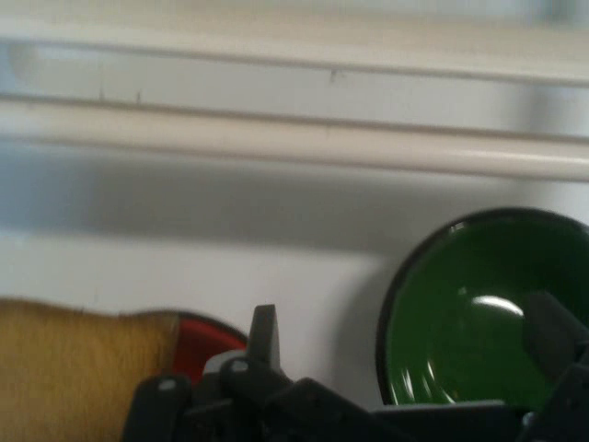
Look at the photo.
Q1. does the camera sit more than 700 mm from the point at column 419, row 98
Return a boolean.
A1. false

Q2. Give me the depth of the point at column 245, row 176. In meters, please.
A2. around 0.373 m

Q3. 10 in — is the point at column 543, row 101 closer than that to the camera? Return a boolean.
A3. false

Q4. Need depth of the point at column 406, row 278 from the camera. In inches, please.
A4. around 11.5 in

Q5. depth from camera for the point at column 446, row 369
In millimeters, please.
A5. around 329 mm

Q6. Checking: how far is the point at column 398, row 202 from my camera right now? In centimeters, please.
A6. around 36.8 cm

